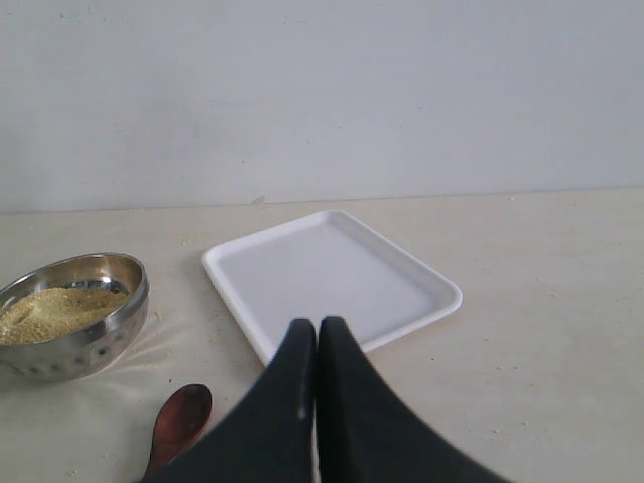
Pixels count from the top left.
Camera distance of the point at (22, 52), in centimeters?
67.2 cm

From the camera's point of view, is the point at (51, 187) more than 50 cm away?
Yes

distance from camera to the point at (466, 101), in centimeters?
60.8 cm

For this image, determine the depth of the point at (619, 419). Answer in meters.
0.338 m

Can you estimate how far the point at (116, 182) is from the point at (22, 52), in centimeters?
20.8 cm

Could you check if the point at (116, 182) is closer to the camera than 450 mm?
No

